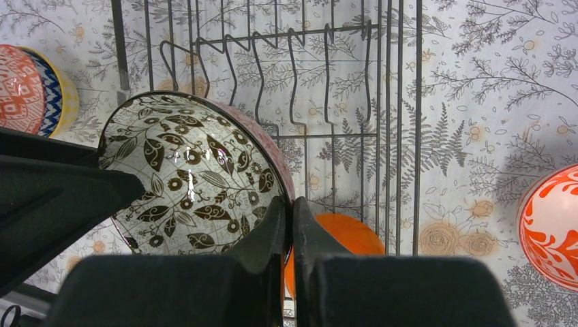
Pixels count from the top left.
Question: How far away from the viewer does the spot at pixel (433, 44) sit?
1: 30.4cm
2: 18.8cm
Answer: 1

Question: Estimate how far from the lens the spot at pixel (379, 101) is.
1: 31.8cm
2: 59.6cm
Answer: 1

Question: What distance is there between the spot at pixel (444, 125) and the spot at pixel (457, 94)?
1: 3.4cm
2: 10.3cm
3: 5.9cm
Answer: 1

